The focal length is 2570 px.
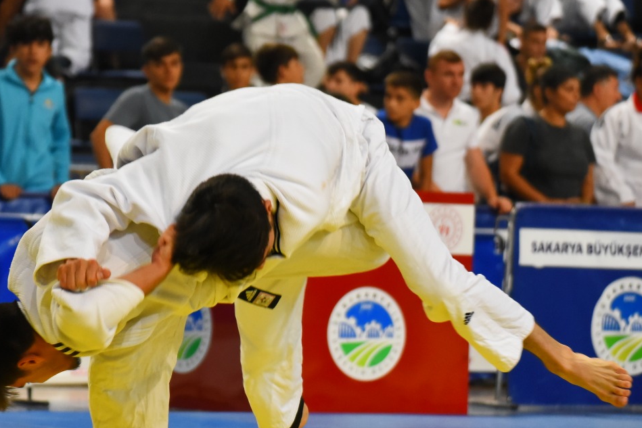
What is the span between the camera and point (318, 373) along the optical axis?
1354 centimetres

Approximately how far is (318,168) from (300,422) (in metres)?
1.57

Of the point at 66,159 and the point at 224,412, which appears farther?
the point at 66,159

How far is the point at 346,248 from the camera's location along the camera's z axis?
745cm

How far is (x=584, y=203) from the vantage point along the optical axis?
16123 mm

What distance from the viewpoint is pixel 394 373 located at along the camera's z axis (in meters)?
13.7

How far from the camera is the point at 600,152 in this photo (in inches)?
654

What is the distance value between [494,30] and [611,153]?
656cm

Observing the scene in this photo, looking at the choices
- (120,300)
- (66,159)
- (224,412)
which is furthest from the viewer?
(66,159)

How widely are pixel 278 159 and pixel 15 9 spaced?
14.1m

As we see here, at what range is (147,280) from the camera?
6.09m

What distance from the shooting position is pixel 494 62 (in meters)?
19.5

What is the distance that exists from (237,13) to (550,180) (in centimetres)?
552

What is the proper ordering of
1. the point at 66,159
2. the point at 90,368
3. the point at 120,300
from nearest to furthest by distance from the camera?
1. the point at 120,300
2. the point at 90,368
3. the point at 66,159

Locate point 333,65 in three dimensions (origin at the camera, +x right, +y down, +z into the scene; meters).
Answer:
(0.08, -0.94, 16.37)

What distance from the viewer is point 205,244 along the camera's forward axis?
19.8ft

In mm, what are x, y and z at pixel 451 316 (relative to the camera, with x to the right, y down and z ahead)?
(369, 291, 7297)

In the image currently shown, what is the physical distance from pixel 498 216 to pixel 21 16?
3.21 meters

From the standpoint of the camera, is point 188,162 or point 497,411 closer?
point 188,162

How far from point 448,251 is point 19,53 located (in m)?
8.62

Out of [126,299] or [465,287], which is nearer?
[126,299]

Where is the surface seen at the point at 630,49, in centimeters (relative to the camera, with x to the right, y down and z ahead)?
(298, -159, 2496)

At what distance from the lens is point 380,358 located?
1369 cm
